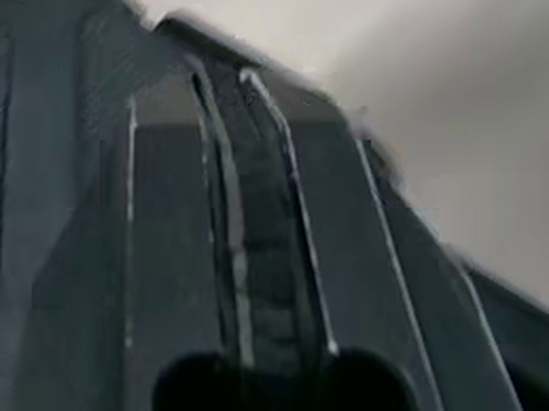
The camera sees the surface at (51,166) at a depth of 112 mm.
Along the camera's viewing axis, the surface at (285,219) is 65 mm out.
The surface at (77,234) sits 63 mm from the camera.
From where the picture was taken, the surface at (198,270) is about 60 mm away.
The distance between the lens and the surface at (202,83) is 80 mm.
The surface at (405,261) is at a depth of 65 mm.
The distance from the camera to the surface at (30,130) is 118 mm.
